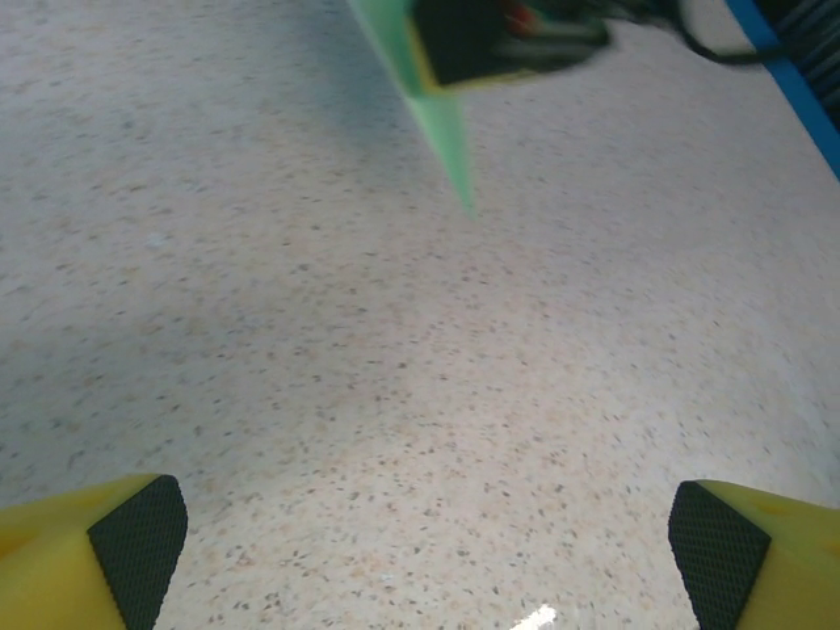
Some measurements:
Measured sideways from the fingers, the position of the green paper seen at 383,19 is 21mm left.
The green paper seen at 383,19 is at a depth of 224mm.
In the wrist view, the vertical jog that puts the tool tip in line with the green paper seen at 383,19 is 87mm up.
